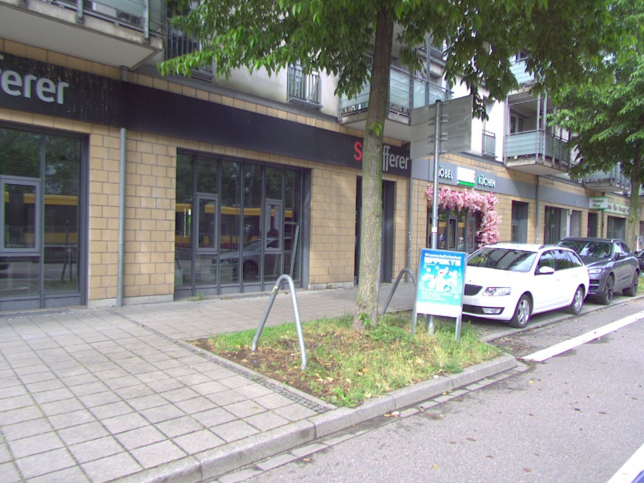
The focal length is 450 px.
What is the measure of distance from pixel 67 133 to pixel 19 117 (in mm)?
899

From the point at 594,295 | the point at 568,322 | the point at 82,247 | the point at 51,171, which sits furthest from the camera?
the point at 51,171

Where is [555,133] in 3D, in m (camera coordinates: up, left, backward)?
(4.90, -10.95, -22.17)

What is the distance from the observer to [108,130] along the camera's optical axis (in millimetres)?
7866

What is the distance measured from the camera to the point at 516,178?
62.5ft

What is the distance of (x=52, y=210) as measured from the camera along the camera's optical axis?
14.1 meters

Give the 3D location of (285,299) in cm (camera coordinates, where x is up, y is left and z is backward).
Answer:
(-120, 79, -968)

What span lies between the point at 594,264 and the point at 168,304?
33.8 ft

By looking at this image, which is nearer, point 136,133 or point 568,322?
point 136,133

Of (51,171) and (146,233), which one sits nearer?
(146,233)

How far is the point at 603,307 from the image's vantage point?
11421 mm

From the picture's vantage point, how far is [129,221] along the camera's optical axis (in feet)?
26.8

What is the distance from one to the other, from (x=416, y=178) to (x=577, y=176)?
14.5 meters

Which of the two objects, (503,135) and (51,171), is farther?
(503,135)

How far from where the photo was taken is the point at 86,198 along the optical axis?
26.1ft

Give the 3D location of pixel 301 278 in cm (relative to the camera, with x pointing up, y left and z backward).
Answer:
(-92, 56, -1165)

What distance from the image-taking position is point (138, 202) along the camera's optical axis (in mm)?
8287

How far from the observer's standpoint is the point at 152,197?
8.48m

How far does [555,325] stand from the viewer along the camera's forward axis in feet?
29.6

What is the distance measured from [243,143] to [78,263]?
4044mm

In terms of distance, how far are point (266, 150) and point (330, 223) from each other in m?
2.70

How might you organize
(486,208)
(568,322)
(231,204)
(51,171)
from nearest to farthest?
(568,322), (51,171), (486,208), (231,204)

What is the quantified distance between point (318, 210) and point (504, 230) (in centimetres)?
1015
